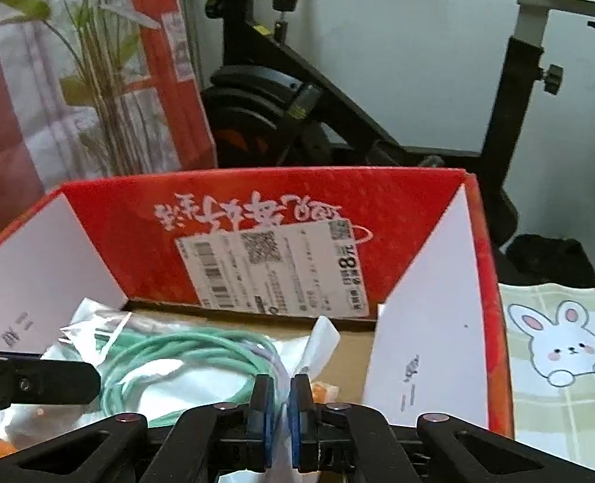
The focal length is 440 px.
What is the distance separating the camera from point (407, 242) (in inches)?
10.75

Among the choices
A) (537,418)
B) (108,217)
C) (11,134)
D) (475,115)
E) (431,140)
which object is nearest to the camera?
(537,418)

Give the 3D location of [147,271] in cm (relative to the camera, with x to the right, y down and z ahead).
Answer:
(-12.1, 2.3, 34.6)

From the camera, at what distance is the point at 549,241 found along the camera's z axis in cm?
104.5

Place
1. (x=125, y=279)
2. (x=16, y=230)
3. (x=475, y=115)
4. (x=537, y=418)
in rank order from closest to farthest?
1. (x=537, y=418)
2. (x=16, y=230)
3. (x=125, y=279)
4. (x=475, y=115)

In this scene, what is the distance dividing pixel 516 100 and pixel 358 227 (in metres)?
0.587

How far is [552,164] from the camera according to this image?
3.148 ft

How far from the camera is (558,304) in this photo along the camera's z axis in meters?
0.324

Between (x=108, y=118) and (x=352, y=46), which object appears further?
(x=352, y=46)

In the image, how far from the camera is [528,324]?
1.012ft

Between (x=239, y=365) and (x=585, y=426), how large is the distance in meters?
0.221

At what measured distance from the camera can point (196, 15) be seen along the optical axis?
0.953 m

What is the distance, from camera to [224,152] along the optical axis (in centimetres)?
108.7

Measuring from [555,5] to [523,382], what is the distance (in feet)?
2.082

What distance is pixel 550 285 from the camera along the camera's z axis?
347mm

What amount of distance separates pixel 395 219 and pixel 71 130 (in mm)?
626

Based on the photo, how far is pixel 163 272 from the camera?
13.43 inches

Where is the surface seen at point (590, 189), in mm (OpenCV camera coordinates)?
(727, -144, 934)

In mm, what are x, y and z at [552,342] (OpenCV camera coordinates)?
(190, 71, 287)

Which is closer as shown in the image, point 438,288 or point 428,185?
point 438,288

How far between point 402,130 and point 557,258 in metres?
0.522

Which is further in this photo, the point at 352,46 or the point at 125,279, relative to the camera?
the point at 352,46

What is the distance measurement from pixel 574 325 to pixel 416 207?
0.563 ft
